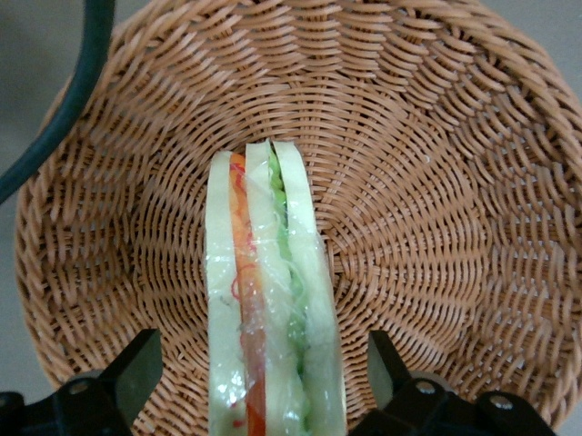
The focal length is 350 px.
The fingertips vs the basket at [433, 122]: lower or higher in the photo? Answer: In the photo, the fingertips appear lower than the basket at [433, 122].
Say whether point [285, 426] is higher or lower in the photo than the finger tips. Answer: Point [285, 426] is lower in the photo.
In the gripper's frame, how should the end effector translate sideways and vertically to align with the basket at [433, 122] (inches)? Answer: Move 3.6 in to the right and 4.0 in up.
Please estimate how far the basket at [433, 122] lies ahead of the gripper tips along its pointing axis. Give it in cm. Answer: It's 5.0 cm.
